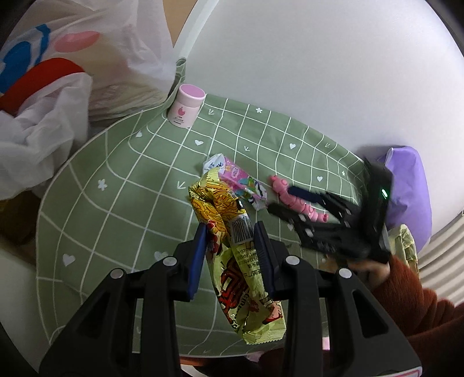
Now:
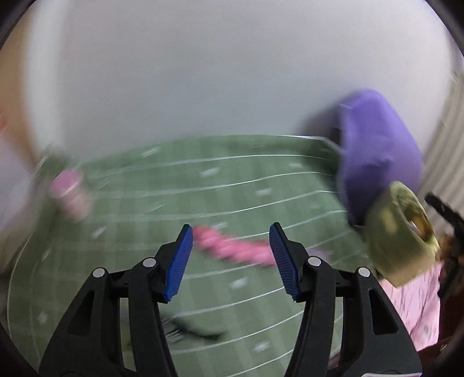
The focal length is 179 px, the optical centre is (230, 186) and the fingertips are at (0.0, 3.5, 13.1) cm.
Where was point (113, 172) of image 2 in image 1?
[222, 108]
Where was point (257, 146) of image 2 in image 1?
[329, 148]
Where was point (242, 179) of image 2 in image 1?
[310, 163]
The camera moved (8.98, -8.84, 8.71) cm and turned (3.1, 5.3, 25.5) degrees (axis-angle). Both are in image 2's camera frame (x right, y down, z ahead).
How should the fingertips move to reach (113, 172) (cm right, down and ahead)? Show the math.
Match in image 1: (222, 108)
Lens distortion: too large to triangulate
Depth by eye ~ 26.6 cm
Right of the camera ~ -20.6 cm
Down from the camera ~ -2.5 cm
Offset = (right, down, depth) - fingertips = (-20.6, -2.5, 26.6) - (0.0, 3.5, 13.1) = (-20.6, -6.0, 13.5) cm
Between the fingers? no
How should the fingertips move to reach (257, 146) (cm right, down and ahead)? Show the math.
Match in image 1: (329, 148)
Lens distortion: too large to triangulate
Depth by eye ~ 33.1 cm
Right of the camera ~ 5.2 cm
Down from the camera ~ -7.6 cm
Offset = (right, down, depth) - fingertips = (5.2, -7.6, 33.1) - (0.0, 3.5, 13.1) = (5.2, -11.1, 20.0) cm
Between the fingers? no
